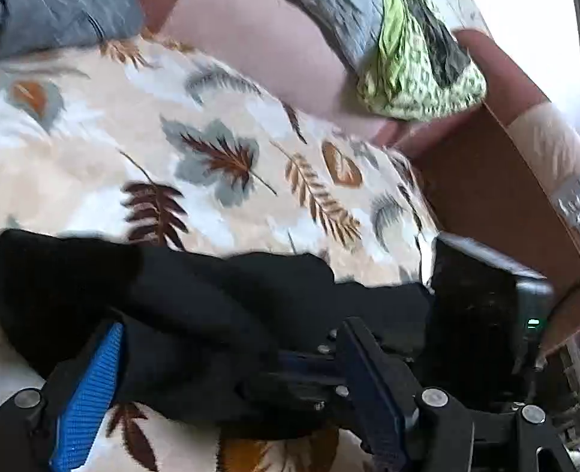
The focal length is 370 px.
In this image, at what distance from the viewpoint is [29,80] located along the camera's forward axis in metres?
0.232

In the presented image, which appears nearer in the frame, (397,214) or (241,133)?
(241,133)

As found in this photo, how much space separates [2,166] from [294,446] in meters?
0.287

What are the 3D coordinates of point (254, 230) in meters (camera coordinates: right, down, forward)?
(-0.037, -0.006, 0.375)

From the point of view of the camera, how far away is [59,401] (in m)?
0.067

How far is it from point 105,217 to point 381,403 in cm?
23.0

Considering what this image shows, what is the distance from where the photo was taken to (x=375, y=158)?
0.900m

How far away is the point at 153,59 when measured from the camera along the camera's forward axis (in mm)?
428

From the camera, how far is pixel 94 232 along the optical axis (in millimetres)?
229

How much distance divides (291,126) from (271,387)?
51.8 centimetres

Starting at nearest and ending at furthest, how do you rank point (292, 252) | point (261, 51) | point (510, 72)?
point (292, 252), point (261, 51), point (510, 72)

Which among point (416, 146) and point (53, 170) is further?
point (416, 146)

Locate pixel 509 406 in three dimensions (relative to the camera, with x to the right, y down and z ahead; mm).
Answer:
(129, 95, 167)

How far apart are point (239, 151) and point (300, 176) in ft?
0.372

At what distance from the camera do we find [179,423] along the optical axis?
199 mm

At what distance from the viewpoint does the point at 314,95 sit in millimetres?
763

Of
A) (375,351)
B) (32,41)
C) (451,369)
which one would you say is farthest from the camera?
(32,41)

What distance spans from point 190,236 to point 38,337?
16.7 centimetres

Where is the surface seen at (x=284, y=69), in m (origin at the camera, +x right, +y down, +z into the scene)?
(-0.003, -0.328, 0.684)

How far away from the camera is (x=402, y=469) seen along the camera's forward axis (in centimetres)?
6.5

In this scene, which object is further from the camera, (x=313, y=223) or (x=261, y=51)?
(x=261, y=51)

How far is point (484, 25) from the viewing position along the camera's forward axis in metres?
1.105

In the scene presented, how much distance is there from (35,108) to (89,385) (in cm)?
24.3
